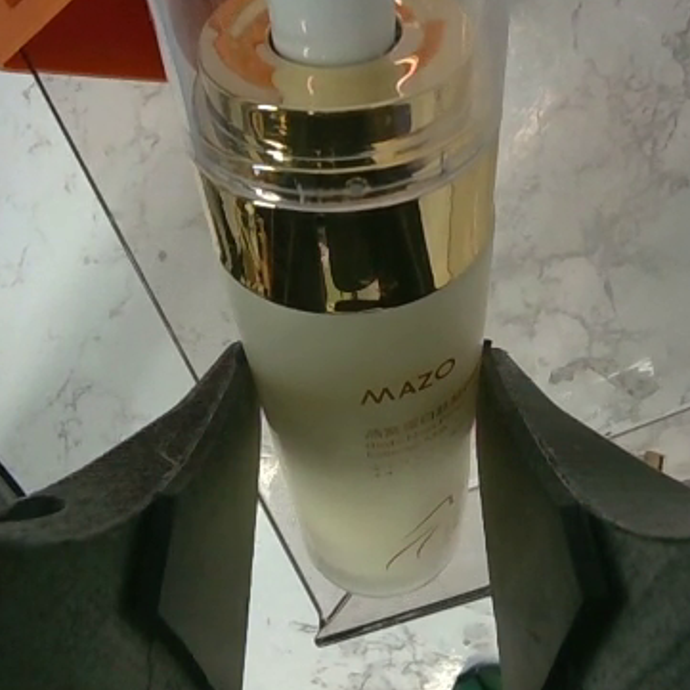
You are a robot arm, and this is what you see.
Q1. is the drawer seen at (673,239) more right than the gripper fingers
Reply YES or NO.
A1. YES

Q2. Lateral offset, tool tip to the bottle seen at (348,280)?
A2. 0.3 centimeters left

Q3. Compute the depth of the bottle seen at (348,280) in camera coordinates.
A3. roughly 10.5 centimeters

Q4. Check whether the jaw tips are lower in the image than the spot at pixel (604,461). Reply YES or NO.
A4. NO

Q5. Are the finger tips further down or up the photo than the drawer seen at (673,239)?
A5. down

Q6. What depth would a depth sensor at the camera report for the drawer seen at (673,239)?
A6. roughly 26.7 centimeters

